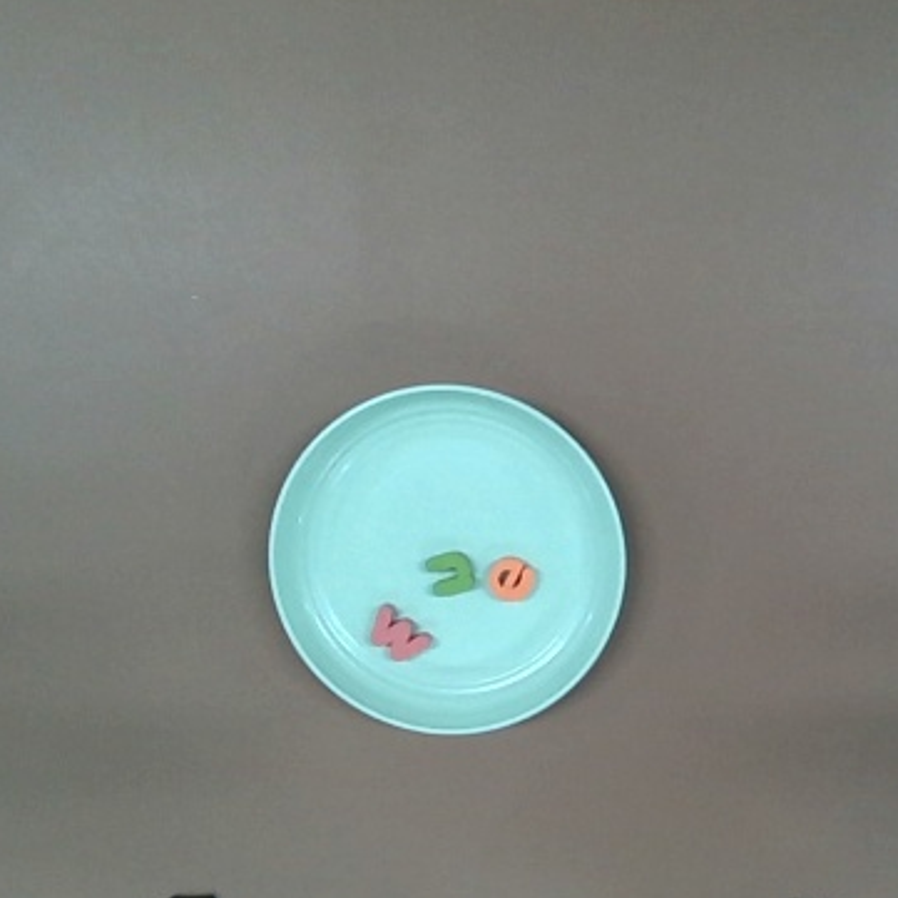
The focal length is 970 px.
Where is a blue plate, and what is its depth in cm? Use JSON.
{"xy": [424, 471], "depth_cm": 54.1}
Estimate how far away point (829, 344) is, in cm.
53.2
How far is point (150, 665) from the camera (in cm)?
57.5
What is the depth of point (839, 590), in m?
0.560
